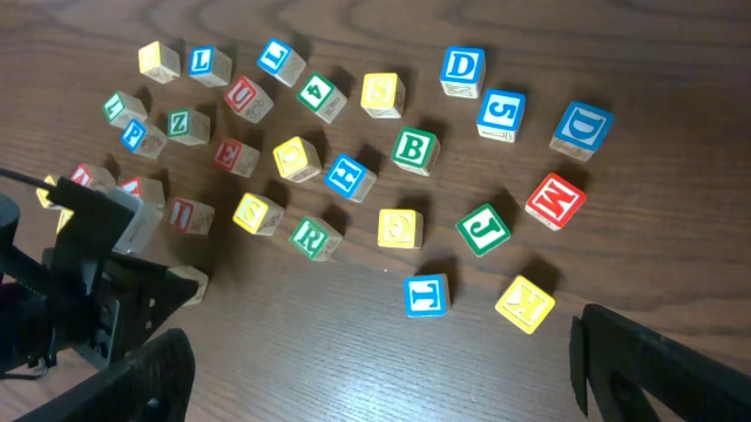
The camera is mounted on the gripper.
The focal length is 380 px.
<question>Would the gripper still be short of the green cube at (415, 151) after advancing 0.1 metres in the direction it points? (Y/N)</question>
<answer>Y</answer>
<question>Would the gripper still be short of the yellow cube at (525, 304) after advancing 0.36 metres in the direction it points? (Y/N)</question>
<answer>N</answer>
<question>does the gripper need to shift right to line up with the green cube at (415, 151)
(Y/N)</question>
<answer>Y</answer>
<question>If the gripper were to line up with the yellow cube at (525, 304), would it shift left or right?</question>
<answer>Right</answer>
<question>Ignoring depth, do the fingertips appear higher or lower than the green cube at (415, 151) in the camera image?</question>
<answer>Lower</answer>
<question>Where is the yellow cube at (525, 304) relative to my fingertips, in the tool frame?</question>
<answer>Right 0.107 metres, down 0.100 metres, forward 0.144 metres</answer>
